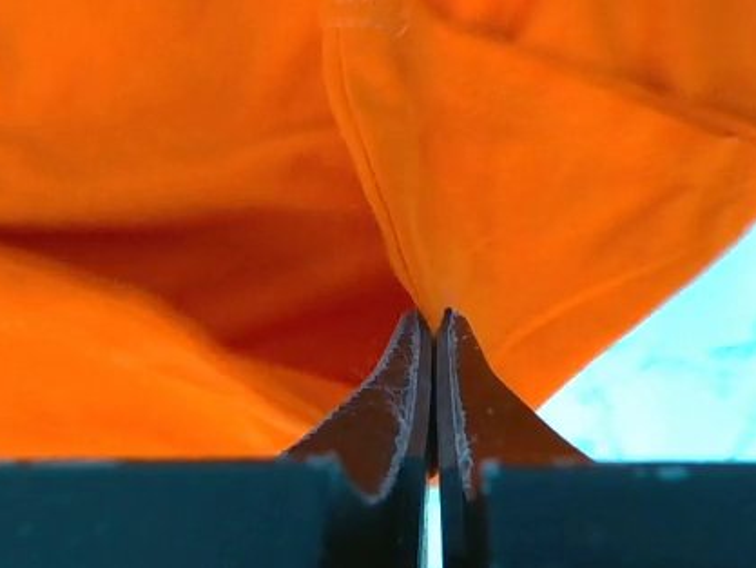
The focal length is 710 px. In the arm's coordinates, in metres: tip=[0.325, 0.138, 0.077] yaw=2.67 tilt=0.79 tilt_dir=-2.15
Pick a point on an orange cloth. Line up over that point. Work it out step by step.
Orange cloth: pixel (240, 71)
Going straight down, the gripper lands at: (417, 291)
Offset right in the picture ≈ -0.048 m
Offset up in the picture ≈ 0.062 m
Picture right, in the arm's axes = (cos(yaw), sin(yaw)) = (cos(2.67), sin(2.67)) = (-0.891, 0.454)
Picture up, in the arm's axes = (-sin(yaw), cos(yaw)) = (-0.454, -0.891)
Move = offset right * picture right + offset up * picture up = -0.048 * (-0.891, 0.454) + 0.062 * (-0.454, -0.891) = (0.015, -0.077) m
Goal = tip + move = (0.325, 0.138) + (0.015, -0.077) = (0.340, 0.061) m
Distance to move = sqrt(0.015^2 + (-0.077)^2) = 0.078 m
Already lined up (within 0.02 m)? 0.078 >= 0.02, so no
